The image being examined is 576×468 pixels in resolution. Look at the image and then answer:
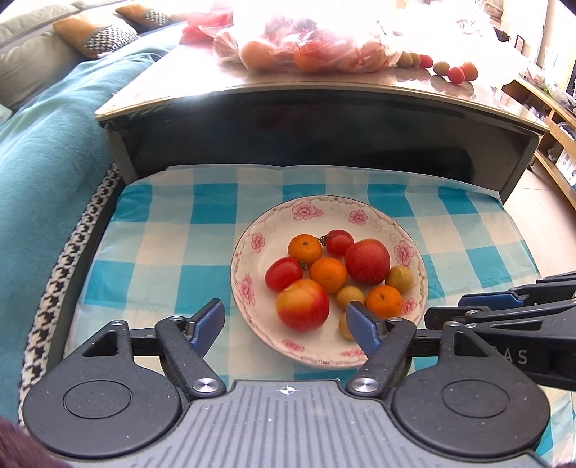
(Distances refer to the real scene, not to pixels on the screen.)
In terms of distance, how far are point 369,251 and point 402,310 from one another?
0.213ft

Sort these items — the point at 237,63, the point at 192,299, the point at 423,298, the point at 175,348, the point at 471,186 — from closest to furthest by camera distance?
the point at 175,348
the point at 423,298
the point at 192,299
the point at 237,63
the point at 471,186

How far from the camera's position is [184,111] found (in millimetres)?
241

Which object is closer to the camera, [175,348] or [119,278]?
[175,348]

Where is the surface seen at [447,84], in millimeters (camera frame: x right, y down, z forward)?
(222, -220, 274)

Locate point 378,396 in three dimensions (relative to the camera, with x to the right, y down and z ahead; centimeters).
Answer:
(2.3, 3.7, 5.6)

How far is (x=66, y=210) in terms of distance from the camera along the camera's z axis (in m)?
0.223

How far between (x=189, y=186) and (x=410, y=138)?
29.0cm

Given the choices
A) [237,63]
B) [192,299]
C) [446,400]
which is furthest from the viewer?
[237,63]

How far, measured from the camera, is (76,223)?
0.787 feet

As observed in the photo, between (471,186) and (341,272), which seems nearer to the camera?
(341,272)

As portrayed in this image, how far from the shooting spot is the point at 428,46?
1.054 ft

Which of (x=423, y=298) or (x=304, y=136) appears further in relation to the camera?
(x=304, y=136)

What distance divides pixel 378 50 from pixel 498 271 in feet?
1.005

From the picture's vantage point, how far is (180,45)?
19.38 inches

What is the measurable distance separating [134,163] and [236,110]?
5.94 inches

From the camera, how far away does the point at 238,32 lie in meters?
0.219

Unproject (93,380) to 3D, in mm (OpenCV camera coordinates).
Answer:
(-51, 36, 51)

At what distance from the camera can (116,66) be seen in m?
0.382

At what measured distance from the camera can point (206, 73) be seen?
26.6 centimetres

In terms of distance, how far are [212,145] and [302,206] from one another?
0.417 feet

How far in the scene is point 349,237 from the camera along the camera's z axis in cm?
26.7

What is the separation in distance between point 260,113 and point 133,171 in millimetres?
181
